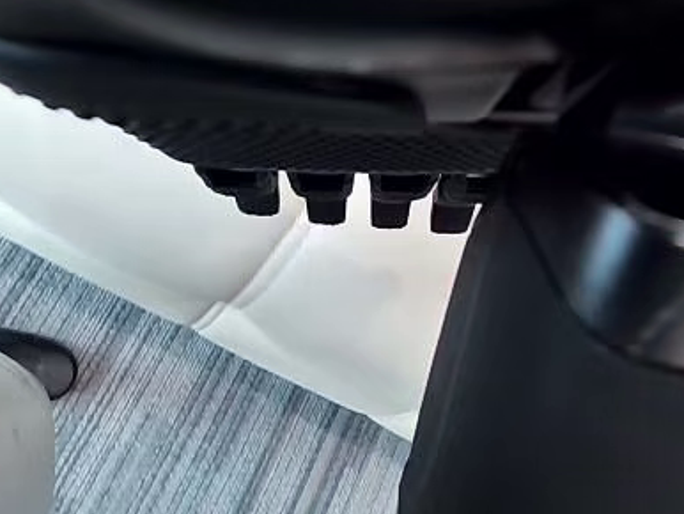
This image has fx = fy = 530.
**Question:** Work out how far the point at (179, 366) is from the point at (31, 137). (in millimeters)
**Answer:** Roughly 391 millimeters.

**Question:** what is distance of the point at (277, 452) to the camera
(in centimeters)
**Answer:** That's 59.2 centimeters.

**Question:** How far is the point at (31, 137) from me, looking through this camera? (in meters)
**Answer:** That's 0.215 meters.

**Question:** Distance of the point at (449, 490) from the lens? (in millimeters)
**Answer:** I'd say 66 millimeters.

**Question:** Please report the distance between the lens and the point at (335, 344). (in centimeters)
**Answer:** About 27.2 centimeters from the camera.

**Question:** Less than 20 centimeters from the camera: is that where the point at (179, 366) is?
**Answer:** No.

